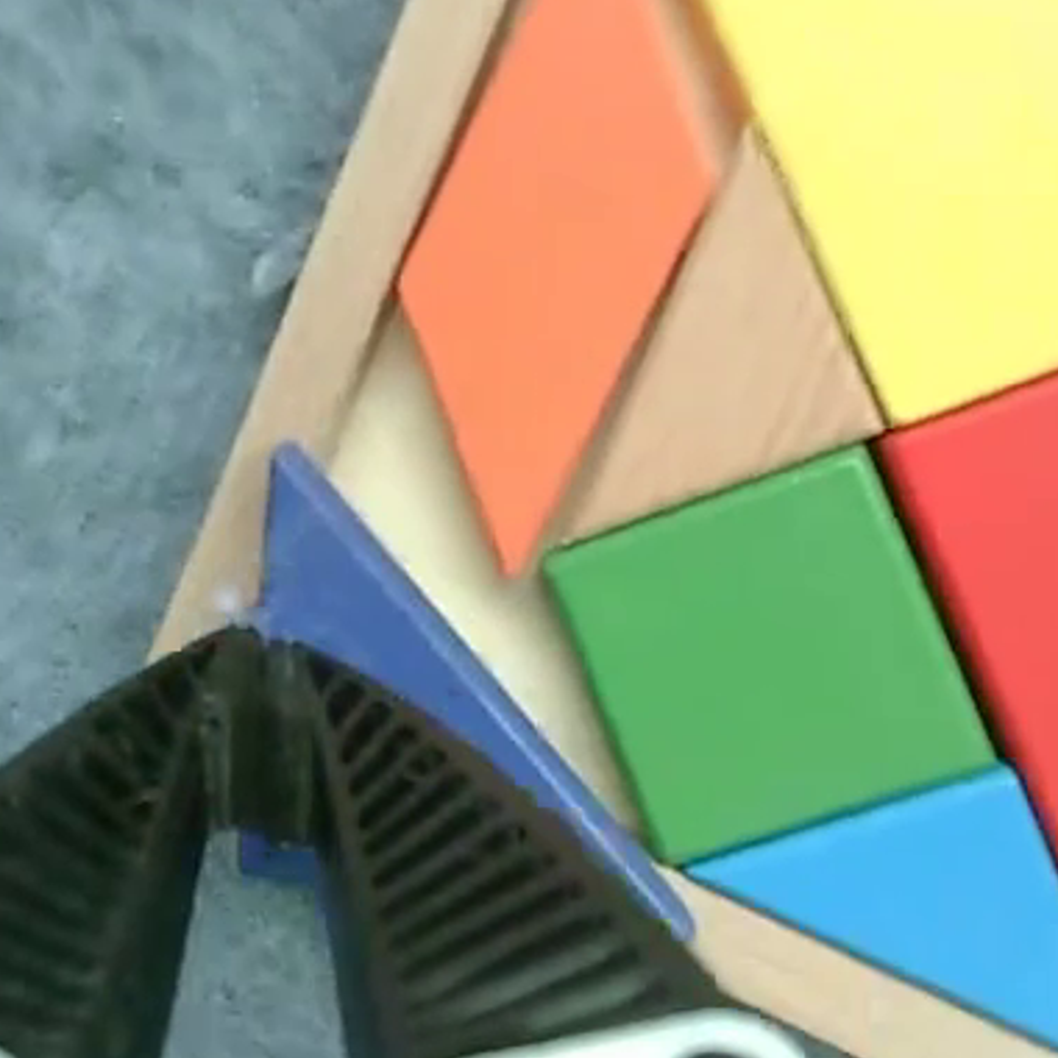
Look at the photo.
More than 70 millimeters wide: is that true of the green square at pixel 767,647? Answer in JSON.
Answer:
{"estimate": false}
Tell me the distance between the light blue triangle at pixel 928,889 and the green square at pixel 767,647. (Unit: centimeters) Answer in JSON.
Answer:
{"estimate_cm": 2.8}
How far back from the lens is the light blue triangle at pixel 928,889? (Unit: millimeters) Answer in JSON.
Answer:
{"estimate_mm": 125}
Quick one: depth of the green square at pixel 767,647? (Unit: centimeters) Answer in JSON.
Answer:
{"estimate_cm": 12.7}
